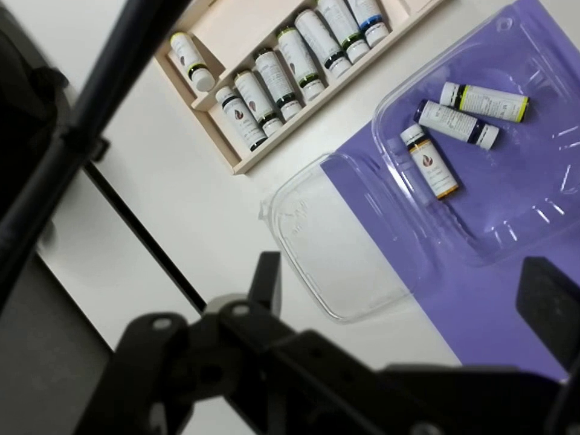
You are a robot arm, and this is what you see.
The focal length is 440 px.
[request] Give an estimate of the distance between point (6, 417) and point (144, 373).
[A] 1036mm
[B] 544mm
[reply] [B]
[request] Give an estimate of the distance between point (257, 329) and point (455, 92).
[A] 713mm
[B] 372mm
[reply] [B]
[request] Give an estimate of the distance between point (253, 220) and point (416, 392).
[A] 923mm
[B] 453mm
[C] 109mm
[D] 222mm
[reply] [B]
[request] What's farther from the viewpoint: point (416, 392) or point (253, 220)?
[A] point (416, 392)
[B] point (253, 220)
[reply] [B]
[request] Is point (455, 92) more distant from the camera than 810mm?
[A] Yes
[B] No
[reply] [B]
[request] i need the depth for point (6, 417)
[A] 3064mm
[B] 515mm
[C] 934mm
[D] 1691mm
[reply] [B]
